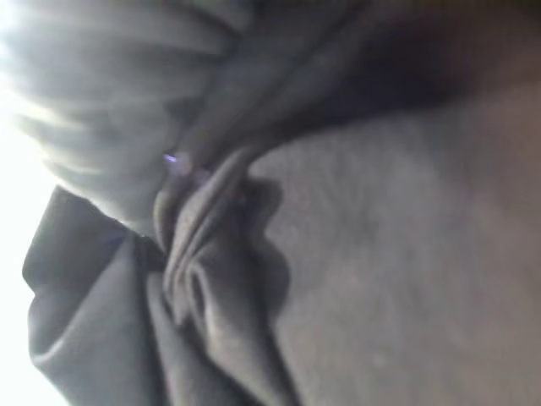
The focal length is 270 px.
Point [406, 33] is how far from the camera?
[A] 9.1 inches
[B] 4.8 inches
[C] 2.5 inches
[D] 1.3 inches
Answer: C
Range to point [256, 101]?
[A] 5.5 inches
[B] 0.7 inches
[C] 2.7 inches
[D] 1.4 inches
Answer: C
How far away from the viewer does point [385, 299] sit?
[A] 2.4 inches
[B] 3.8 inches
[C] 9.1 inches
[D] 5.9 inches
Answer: A
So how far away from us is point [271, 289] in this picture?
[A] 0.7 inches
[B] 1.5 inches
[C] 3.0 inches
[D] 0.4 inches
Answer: C
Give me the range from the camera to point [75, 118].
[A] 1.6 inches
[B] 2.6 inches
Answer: B
